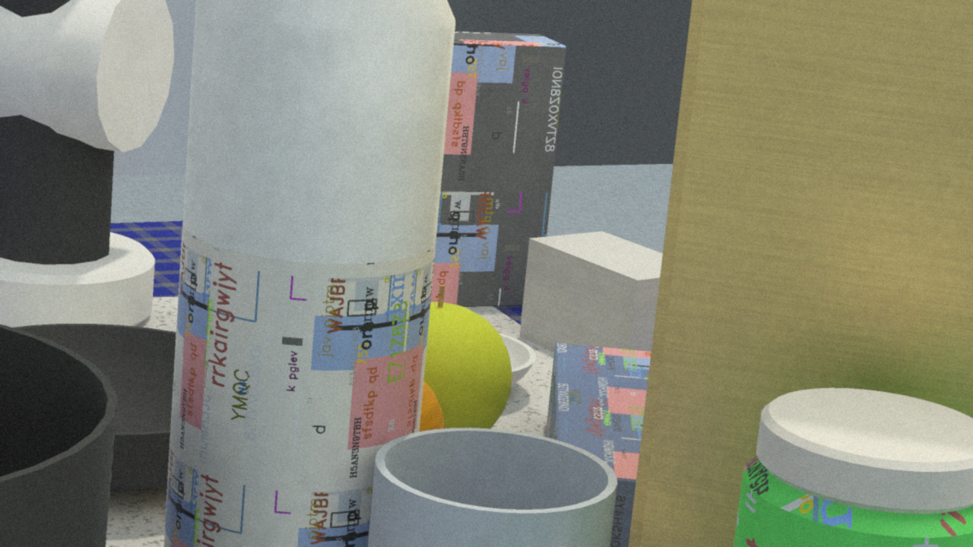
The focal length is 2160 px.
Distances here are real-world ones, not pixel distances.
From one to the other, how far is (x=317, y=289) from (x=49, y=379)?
0.100 m

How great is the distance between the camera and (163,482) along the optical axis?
0.913m

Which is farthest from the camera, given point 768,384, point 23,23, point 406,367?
point 23,23

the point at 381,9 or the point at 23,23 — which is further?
the point at 23,23

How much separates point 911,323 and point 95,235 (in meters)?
0.574

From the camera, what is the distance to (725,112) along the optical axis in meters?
0.679

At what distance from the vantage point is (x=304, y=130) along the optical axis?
2.299 feet

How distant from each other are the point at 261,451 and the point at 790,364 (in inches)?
7.07

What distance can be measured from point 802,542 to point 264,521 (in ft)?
0.700

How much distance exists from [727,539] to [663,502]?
0.024 metres

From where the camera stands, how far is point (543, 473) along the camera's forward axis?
763 mm

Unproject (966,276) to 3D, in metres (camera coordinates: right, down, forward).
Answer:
(0.149, 0.001, 0.673)

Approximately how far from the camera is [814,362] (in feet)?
2.265

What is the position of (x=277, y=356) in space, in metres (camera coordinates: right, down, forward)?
(-0.070, 0.028, 0.720)

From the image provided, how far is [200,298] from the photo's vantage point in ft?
2.399

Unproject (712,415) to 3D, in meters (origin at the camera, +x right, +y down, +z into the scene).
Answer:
(0.073, 0.046, 0.702)

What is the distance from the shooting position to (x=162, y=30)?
1.143 metres

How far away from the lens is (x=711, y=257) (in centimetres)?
69.0

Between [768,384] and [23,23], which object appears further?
[23,23]

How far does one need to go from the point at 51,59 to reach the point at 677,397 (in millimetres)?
499

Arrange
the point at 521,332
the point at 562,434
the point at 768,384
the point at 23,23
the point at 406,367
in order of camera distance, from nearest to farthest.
the point at 768,384 → the point at 406,367 → the point at 562,434 → the point at 23,23 → the point at 521,332

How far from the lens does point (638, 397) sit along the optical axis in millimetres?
980

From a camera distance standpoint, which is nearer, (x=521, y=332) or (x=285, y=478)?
(x=285, y=478)
